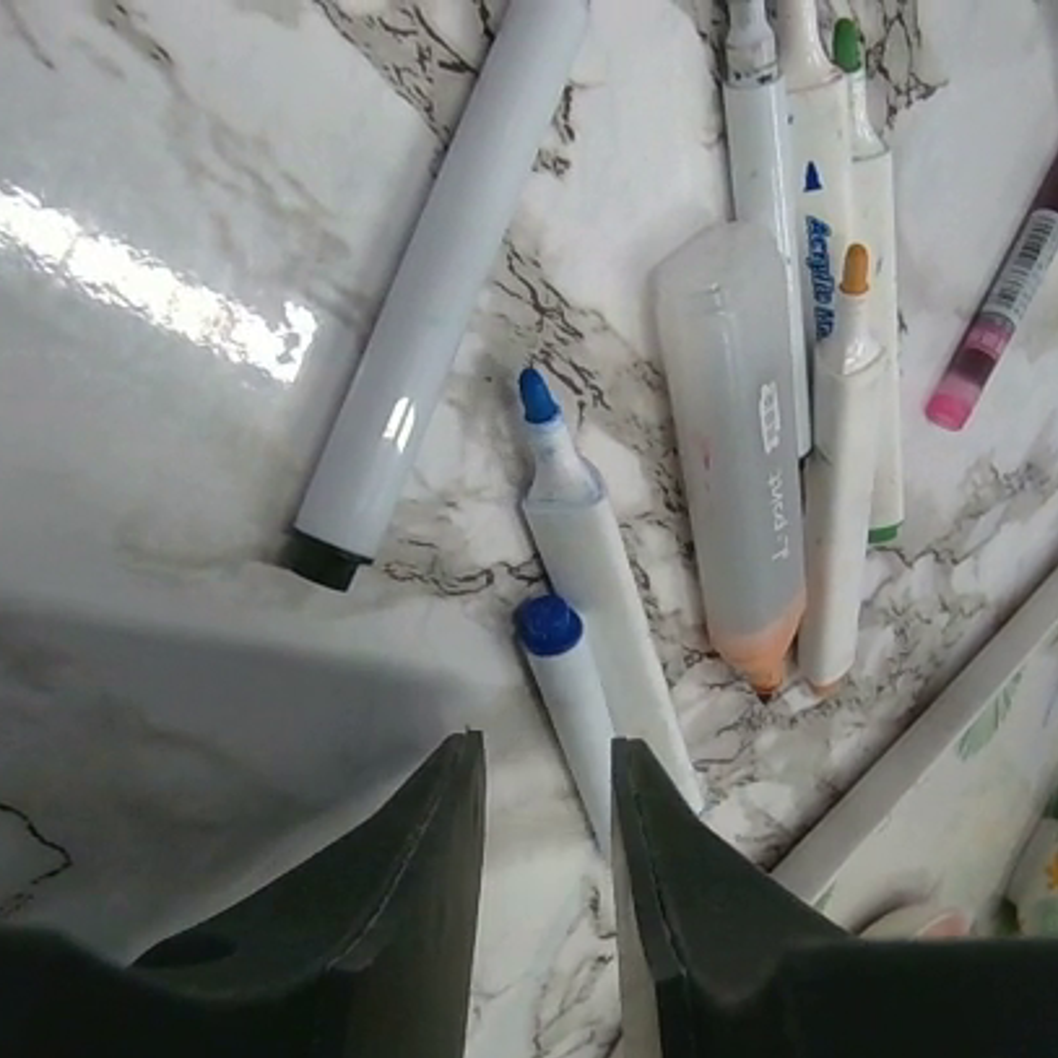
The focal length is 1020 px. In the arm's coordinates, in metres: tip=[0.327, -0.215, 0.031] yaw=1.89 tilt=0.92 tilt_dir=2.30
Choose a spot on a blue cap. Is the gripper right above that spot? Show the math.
Blue cap: at (547, 625)
Going straight down, the gripper lands at: (468, 721)
Error right in the picture ≈ 0.011 m
Error up in the picture ≈ 0.015 m
Picture right, in the arm's axes = (cos(yaw), sin(yaw)) = (cos(1.89), sin(1.89)) = (-0.314, 0.949)
Picture up, in the arm's axes = (-sin(yaw), cos(yaw)) = (-0.949, -0.314)
Move = error right × picture right + error up × picture up = 0.011 × (-0.314, 0.949) + 0.015 × (-0.949, -0.314) = (-0.018, 0.006) m
Target = tip + move = (0.327, -0.215) + (-0.018, 0.006) = (0.309, -0.209) m
Length of the move = √((-0.018)² + 0.006²) = 0.019 m
Lined up (within 0.02 m)? 0.019 < 0.02, so yes
